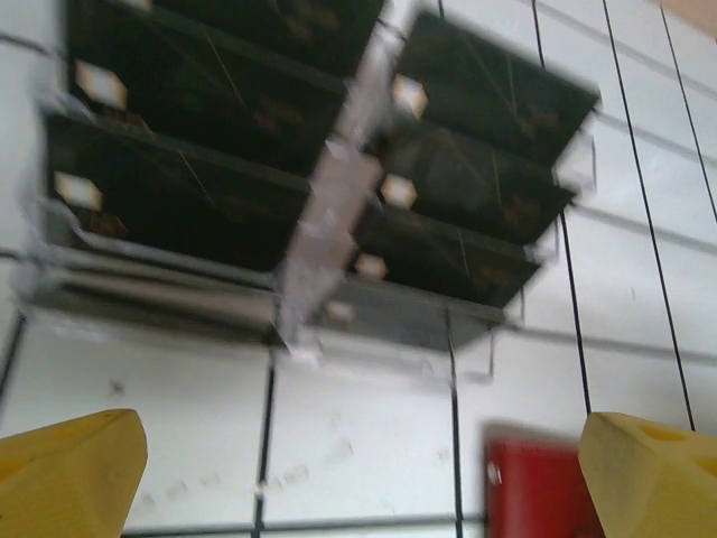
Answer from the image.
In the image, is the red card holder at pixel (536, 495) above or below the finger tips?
Below.
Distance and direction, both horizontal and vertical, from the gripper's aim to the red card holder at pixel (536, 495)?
3.6 in right, 5.2 in down.
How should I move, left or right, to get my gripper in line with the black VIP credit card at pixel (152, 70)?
Left.
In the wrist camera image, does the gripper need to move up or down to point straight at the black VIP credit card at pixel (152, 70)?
Up.
